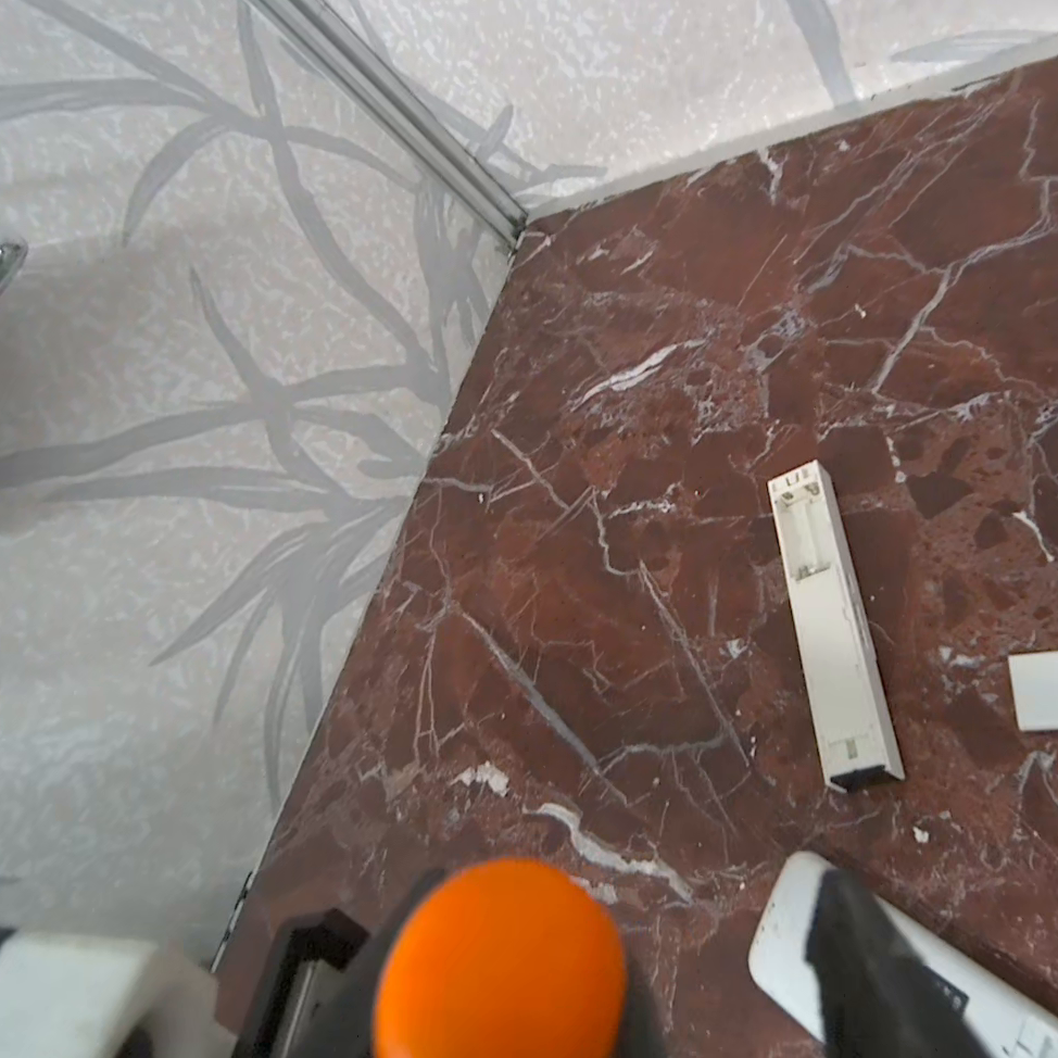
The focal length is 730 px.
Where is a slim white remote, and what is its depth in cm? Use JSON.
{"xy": [833, 628], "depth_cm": 34.5}
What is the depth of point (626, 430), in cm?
52.8
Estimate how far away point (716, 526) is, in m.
0.44
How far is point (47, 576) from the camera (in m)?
0.55
